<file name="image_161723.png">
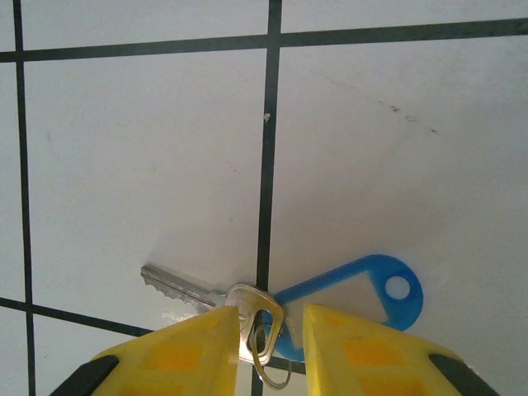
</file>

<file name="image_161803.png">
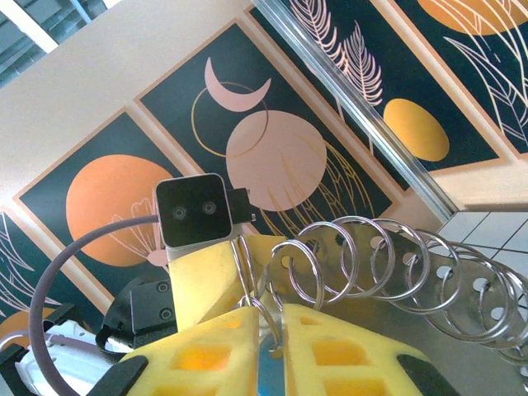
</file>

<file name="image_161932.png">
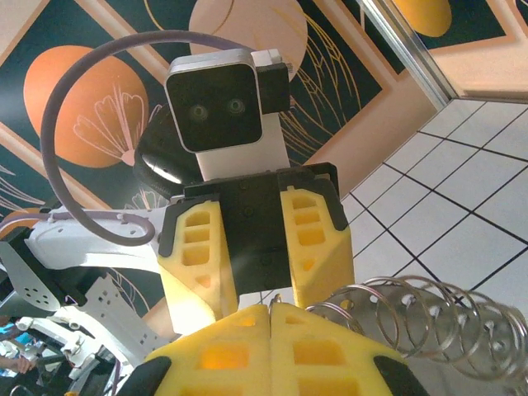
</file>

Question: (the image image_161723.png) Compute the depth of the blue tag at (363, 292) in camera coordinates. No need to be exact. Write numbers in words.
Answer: Ten centimetres.

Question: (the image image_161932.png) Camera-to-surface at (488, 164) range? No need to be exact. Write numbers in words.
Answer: Fifty centimetres.

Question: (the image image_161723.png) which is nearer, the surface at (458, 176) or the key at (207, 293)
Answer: The surface at (458, 176).

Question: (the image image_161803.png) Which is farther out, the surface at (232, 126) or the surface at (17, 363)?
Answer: The surface at (232, 126).

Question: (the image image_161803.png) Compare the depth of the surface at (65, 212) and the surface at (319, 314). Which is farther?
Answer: The surface at (65, 212).

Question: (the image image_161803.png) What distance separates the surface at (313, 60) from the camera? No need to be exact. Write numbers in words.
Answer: Eighty-one centimetres.

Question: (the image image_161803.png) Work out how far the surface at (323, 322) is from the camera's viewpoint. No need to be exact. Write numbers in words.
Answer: Eight centimetres.

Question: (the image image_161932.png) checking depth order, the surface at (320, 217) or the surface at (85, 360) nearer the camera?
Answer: The surface at (320, 217).

